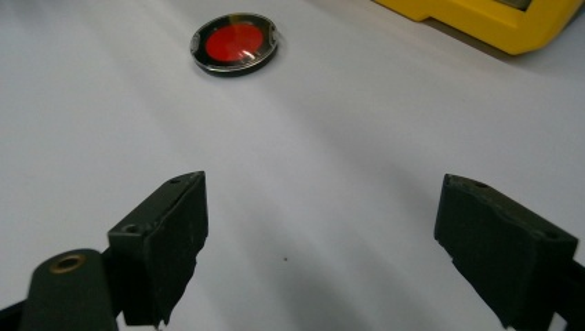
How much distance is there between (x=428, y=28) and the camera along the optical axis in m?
0.208

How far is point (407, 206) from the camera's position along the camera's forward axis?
141 millimetres

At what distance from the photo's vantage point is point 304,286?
0.417 ft

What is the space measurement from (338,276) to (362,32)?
0.169m

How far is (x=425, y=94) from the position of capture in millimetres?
176

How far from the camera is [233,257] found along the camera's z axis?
0.136 metres

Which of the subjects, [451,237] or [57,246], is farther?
[57,246]

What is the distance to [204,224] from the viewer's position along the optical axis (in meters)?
0.091

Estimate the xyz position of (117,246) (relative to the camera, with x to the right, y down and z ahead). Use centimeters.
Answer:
(-3.6, 1.7, 6.2)

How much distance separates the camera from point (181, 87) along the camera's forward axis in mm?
200

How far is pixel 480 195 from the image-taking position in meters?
0.079

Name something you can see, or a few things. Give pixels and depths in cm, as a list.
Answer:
- disc [235, 42]: 20.7 cm

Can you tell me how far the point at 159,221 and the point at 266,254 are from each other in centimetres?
7.7

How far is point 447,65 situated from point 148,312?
7.94 inches

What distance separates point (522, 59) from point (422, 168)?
4.20 inches

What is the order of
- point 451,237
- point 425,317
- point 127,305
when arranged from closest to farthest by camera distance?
point 127,305
point 451,237
point 425,317

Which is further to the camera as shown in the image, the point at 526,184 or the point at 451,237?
the point at 526,184

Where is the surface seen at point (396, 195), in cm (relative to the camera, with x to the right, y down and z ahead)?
(5.1, 1.4, 14.5)
